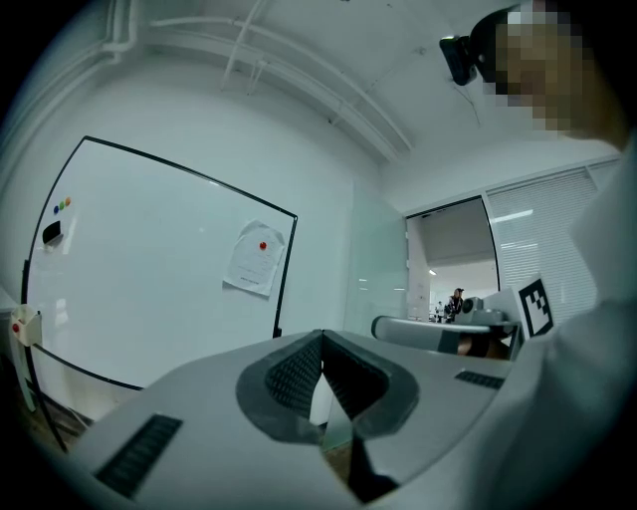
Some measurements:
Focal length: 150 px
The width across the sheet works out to 20.1 centimetres.
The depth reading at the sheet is 60.1 centimetres.
